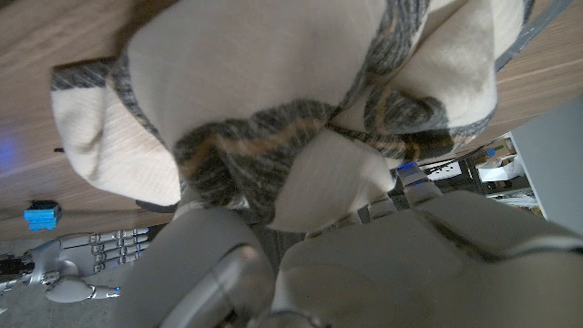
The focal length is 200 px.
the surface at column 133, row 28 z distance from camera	0.11 metres
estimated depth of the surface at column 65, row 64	0.12 metres
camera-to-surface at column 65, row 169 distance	0.27 metres
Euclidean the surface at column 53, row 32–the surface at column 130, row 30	0.04 metres
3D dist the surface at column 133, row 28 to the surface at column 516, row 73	0.36 metres
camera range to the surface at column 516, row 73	0.23 metres
